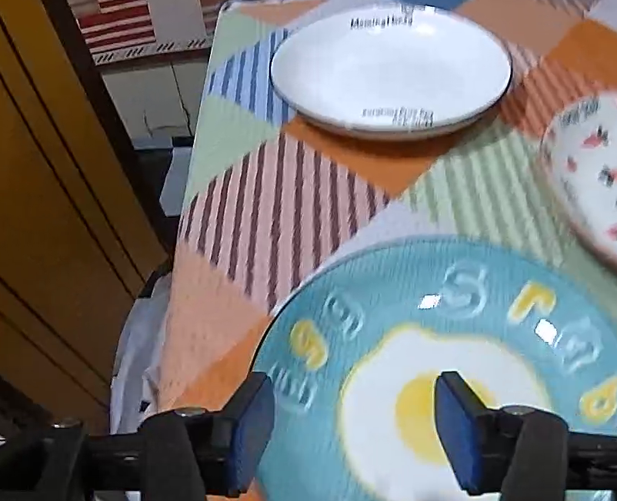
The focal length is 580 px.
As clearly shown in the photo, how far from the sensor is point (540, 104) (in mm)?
454

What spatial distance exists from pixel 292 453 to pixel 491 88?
32.5 centimetres

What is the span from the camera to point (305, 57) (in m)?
0.492

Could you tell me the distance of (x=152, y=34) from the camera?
1377 mm

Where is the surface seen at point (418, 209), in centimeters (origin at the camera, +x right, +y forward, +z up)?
(7.5, 38.7, 2.8)

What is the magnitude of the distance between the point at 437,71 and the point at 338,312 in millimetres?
272

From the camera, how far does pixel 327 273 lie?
0.317 m

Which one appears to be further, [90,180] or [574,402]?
[90,180]

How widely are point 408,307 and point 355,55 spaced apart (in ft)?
0.923

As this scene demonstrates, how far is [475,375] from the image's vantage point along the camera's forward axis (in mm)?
293

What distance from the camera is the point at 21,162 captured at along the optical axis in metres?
0.499

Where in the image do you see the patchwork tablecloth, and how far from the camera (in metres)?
[303, 207], 0.400 metres

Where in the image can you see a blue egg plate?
(390, 379)

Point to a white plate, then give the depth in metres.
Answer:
(391, 73), 0.489 metres

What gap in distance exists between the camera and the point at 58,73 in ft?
1.760

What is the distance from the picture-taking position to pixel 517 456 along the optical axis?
0.274 feet

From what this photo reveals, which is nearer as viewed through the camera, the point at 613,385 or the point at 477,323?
the point at 613,385

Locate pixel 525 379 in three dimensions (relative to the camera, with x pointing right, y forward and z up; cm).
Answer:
(11.6, 28.8, -7.0)

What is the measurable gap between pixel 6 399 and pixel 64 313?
149 mm

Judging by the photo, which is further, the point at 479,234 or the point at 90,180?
the point at 90,180
